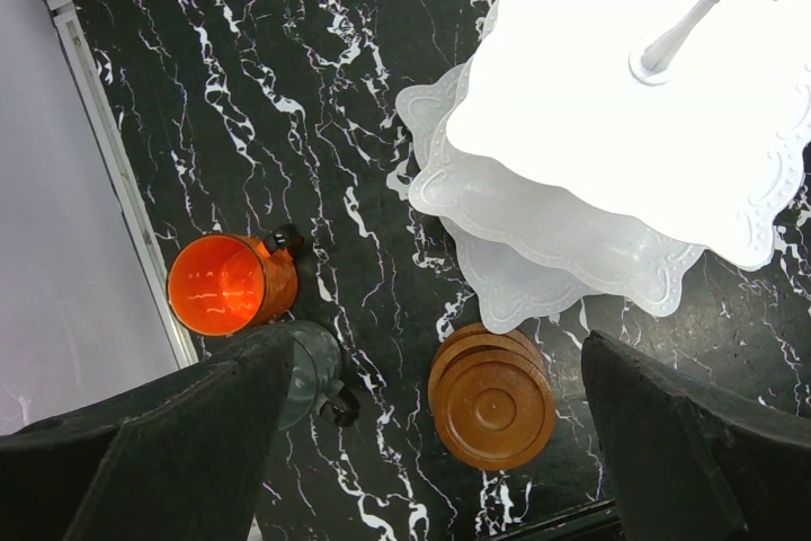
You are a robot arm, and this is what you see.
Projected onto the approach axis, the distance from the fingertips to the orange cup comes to 8.6in.
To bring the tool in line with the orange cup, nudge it left.
